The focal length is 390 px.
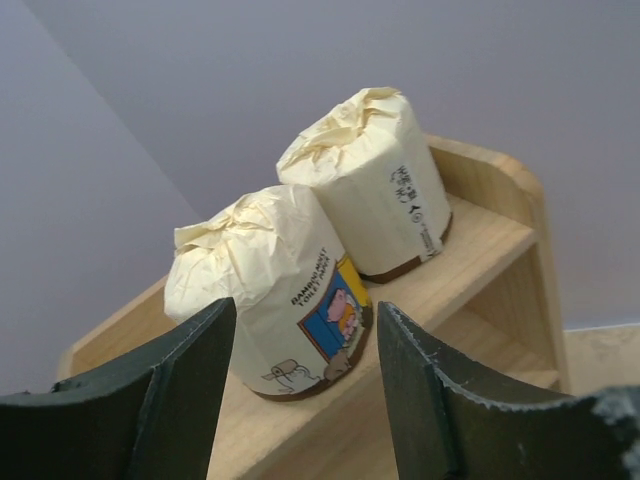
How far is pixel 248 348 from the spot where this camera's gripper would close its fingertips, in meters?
0.095

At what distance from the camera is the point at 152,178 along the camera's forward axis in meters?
0.593

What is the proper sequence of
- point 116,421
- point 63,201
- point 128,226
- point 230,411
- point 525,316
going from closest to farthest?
1. point 116,421
2. point 230,411
3. point 525,316
4. point 63,201
5. point 128,226

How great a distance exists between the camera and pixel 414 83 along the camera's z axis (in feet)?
1.444

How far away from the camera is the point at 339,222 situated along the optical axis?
27.7 cm

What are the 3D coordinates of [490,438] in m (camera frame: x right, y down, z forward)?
(0.022, 0.026, 0.051)

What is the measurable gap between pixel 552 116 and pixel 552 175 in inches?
3.19

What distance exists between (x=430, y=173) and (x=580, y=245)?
1.278 feet

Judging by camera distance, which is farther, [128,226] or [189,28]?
[128,226]

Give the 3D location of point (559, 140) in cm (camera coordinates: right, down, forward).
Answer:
(27.3, -12.0, 45.2)

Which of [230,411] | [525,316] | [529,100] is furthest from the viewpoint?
[529,100]

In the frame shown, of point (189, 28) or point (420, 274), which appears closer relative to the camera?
point (420, 274)

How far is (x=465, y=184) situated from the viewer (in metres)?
0.338

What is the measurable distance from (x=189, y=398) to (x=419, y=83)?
0.430 m

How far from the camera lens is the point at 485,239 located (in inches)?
12.20

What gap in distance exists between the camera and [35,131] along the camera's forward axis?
0.490 meters

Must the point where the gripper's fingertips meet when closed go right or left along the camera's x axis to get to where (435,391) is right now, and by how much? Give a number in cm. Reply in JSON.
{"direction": "right", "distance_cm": 2.9}

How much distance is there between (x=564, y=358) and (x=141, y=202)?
0.592 meters

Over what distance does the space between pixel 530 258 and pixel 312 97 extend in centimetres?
31.0

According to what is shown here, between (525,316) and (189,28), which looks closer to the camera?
(525,316)

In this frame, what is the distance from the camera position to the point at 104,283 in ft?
1.855

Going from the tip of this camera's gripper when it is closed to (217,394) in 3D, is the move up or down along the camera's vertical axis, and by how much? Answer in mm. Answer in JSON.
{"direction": "down", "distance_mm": 23}

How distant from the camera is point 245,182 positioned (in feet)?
1.950

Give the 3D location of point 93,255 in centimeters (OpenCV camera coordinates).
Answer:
(-33.3, 1.8, 55.3)

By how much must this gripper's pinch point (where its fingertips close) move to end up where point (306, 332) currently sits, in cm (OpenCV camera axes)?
(-0.4, 2.9, 8.4)

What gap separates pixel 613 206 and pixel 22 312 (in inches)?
30.98

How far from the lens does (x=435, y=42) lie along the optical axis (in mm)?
406
